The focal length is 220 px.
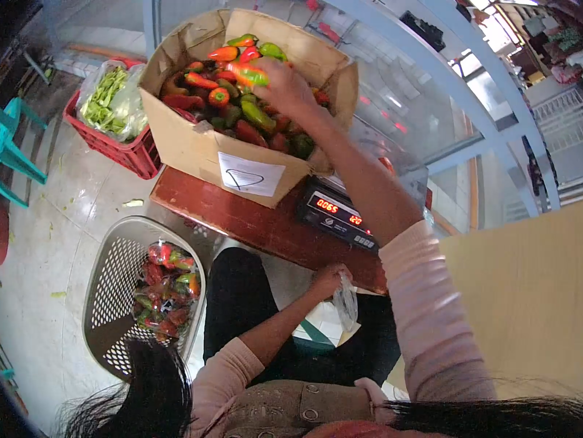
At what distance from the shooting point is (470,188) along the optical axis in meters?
1.475

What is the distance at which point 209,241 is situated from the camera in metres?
0.882

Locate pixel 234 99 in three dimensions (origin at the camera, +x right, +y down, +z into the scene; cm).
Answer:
(-12.0, -24.1, 40.0)

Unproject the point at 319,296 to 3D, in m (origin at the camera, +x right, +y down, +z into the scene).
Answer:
(0.058, 0.166, 0.457)

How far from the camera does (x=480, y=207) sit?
143.5cm

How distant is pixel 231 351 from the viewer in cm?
33.8

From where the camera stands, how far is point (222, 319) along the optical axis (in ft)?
1.440

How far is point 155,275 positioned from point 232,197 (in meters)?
0.489

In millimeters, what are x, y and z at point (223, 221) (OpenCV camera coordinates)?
(-159, 6, 506)

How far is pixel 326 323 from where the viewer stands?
91.6 centimetres

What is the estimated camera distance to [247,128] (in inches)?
14.35

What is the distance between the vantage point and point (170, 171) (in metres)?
0.479

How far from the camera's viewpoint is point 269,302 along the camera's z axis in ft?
1.566
